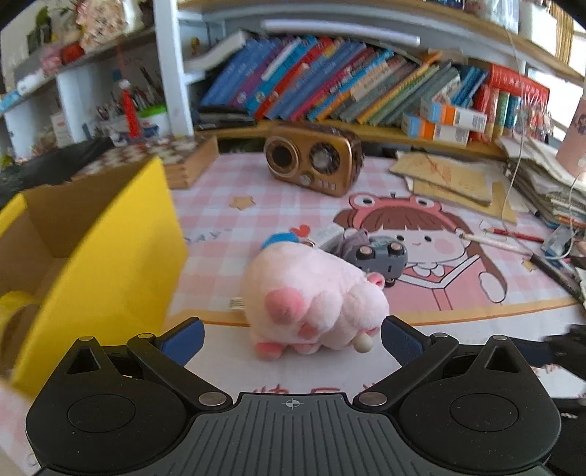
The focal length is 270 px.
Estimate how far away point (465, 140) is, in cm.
46.6
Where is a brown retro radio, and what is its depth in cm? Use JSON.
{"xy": [315, 161], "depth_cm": 34.8}
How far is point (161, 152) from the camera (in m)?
0.421
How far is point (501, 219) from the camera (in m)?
0.334
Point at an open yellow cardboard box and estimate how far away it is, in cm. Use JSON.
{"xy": [110, 256], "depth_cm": 14.8}
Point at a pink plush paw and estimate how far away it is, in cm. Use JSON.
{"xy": [311, 303], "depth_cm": 15.9}
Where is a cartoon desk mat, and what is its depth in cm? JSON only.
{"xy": [457, 293], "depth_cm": 24.2}
